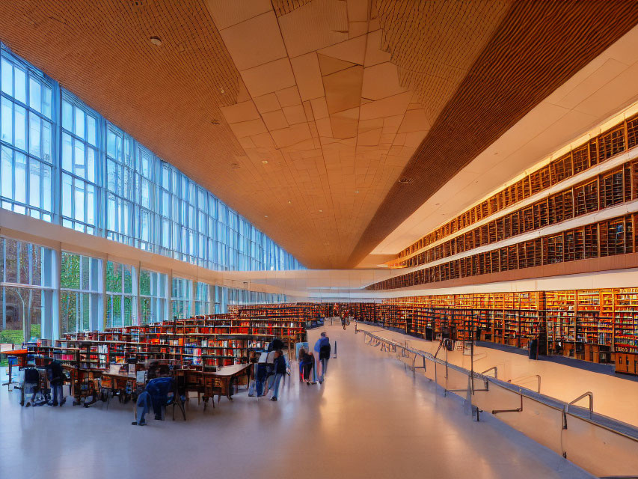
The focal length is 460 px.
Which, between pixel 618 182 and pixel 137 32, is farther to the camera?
pixel 618 182

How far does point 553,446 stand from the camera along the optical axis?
473cm

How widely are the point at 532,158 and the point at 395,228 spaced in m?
11.7

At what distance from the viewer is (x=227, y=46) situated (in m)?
6.72

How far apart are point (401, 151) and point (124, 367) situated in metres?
7.46

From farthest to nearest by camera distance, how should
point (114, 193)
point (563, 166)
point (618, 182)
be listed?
point (114, 193)
point (563, 166)
point (618, 182)

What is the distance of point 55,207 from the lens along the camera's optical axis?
13.2m

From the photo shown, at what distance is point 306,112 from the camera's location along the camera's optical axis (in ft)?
29.3

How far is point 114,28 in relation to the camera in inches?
270

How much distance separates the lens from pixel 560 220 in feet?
40.8

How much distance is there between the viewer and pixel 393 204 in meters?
17.0

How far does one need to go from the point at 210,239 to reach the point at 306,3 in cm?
2082

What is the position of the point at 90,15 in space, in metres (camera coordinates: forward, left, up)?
(6.59, 3.23, 3.17)

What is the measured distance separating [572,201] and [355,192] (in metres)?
6.58

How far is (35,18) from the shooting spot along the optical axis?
23.3 ft

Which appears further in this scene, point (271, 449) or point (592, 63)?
point (592, 63)

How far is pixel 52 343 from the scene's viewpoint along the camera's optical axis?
375 inches

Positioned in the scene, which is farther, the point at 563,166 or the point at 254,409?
the point at 563,166

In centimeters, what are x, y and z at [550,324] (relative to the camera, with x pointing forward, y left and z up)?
(1347, -683, -251)

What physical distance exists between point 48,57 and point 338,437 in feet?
27.3

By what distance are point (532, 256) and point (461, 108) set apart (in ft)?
26.1

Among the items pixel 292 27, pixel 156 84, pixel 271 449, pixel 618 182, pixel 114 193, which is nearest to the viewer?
pixel 271 449

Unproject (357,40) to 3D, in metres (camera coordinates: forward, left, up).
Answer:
(6.36, -0.54, 2.74)
